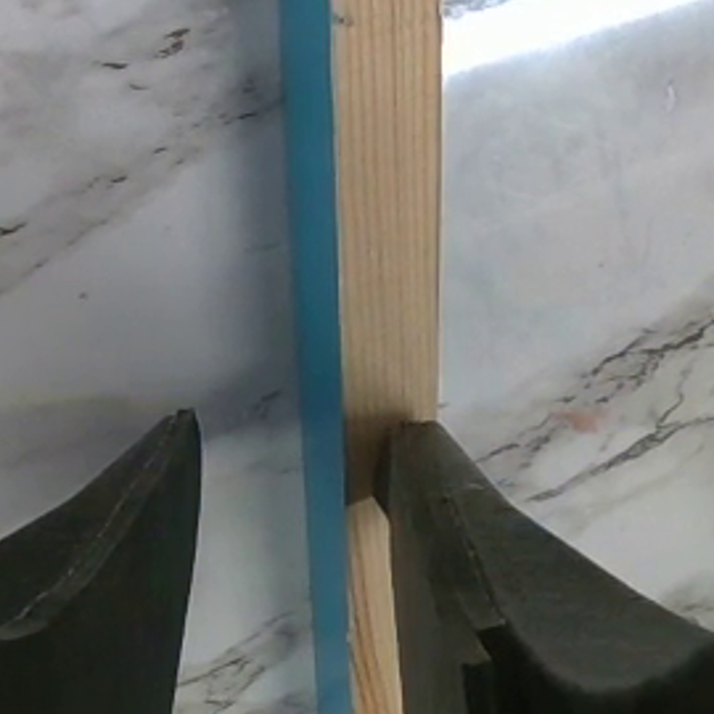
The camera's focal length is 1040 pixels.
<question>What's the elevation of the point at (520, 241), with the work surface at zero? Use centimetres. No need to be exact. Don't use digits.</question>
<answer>zero centimetres</answer>
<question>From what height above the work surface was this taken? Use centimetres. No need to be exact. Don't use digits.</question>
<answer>thirteen centimetres</answer>
